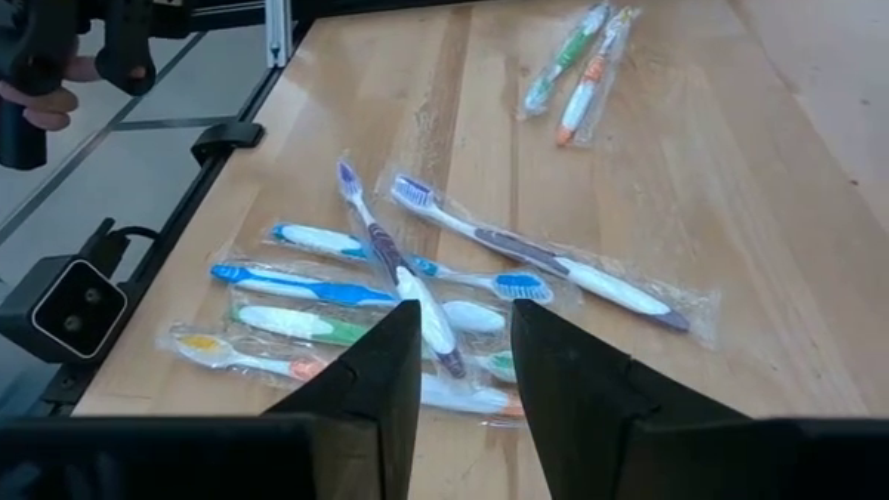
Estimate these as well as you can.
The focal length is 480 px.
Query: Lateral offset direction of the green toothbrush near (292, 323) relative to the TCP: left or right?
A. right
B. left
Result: B
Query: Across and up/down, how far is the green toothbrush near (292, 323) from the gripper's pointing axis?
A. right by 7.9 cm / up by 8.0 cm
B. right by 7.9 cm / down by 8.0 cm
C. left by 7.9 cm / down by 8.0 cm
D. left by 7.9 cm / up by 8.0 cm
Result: C
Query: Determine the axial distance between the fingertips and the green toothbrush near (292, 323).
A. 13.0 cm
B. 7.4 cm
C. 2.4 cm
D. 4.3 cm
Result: A
